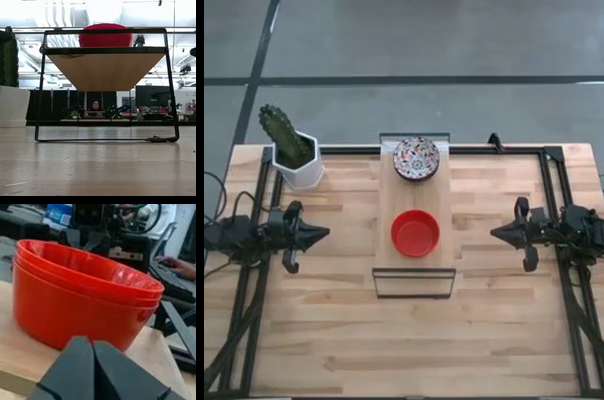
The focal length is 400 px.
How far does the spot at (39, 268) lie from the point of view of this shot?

About 0.286 meters.

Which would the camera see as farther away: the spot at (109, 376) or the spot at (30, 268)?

The spot at (30, 268).

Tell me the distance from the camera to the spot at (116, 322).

About 0.294 meters.

